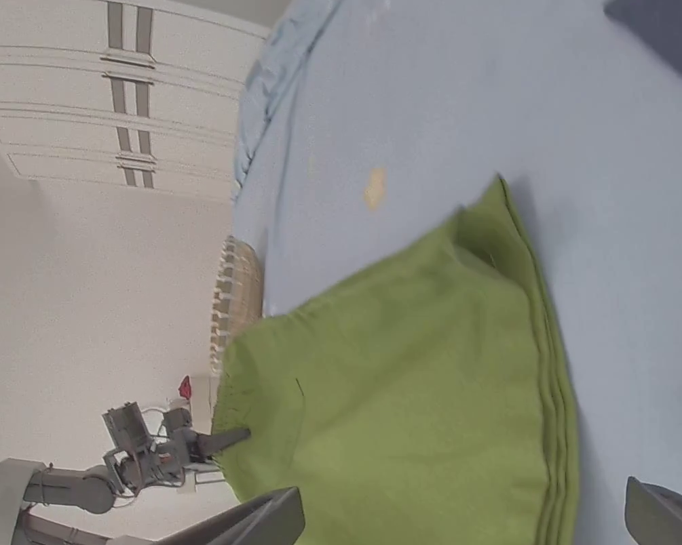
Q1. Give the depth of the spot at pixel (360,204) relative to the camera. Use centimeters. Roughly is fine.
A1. 31 centimeters

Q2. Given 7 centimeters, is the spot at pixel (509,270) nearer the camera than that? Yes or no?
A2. no

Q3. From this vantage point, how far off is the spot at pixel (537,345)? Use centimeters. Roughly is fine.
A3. 13 centimeters

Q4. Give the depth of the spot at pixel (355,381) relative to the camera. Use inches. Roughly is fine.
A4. 10 inches

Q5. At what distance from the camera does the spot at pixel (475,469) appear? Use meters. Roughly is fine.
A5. 0.14 meters

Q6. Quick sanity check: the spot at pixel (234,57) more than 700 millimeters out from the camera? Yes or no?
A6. yes

